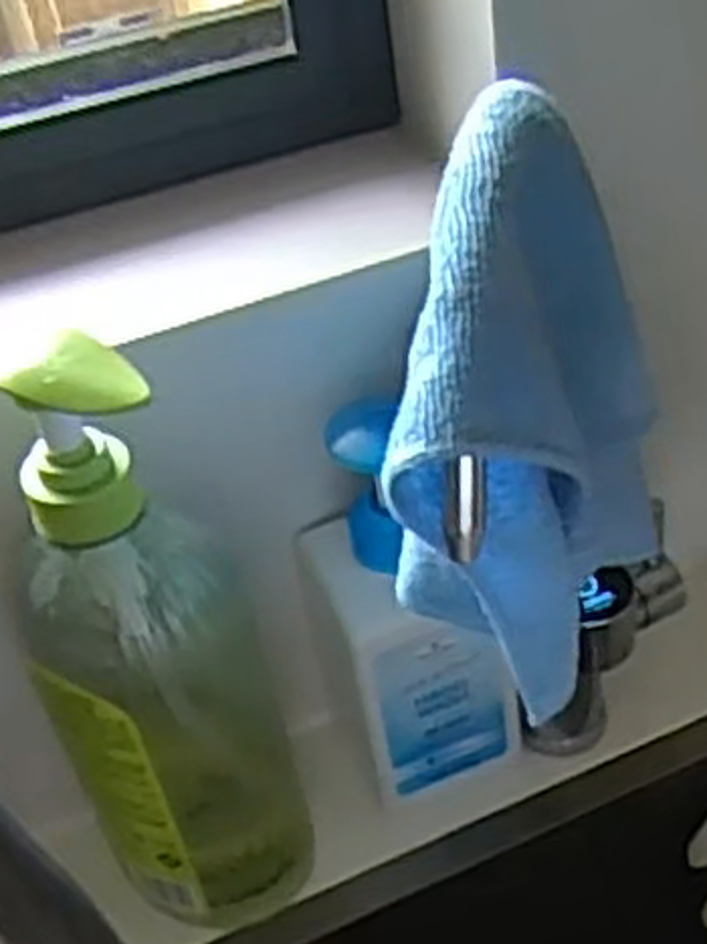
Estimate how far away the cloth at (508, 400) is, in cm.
39.2
